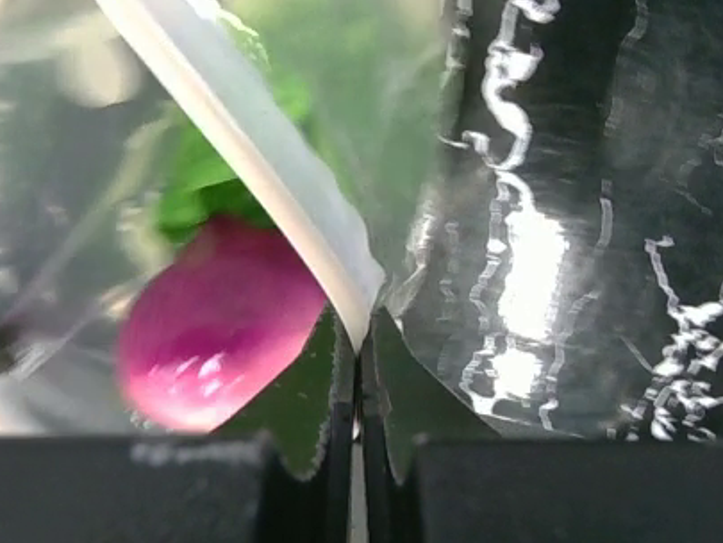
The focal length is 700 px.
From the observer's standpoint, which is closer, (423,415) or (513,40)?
(423,415)

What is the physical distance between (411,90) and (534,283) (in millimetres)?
125

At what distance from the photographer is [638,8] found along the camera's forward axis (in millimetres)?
330

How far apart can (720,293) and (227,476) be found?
0.373m

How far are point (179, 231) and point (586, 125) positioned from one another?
229mm

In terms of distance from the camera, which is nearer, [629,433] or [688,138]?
[688,138]

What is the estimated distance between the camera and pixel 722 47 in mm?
326

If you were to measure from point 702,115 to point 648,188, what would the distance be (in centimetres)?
4.4

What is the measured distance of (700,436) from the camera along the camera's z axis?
1.268 feet

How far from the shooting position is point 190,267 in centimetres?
20.3

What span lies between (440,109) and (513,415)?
7.13 inches

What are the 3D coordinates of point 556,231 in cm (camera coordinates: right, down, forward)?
(10.4, -2.2, 37.4)

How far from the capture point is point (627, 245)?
366 mm

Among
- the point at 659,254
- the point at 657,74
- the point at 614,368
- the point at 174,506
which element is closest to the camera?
the point at 174,506

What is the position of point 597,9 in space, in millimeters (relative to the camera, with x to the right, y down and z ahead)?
(117, -129, 336)

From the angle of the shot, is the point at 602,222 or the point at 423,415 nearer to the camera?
the point at 423,415

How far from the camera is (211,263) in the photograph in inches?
7.95

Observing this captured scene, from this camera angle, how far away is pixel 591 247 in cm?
37.2

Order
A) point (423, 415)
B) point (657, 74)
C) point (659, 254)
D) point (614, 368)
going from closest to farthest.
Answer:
point (423, 415), point (657, 74), point (659, 254), point (614, 368)

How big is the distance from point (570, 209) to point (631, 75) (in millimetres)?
74

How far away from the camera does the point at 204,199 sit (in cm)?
21.4

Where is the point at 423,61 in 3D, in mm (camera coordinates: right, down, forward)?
(33, -110, 359)

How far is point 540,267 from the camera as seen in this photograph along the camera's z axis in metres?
0.382
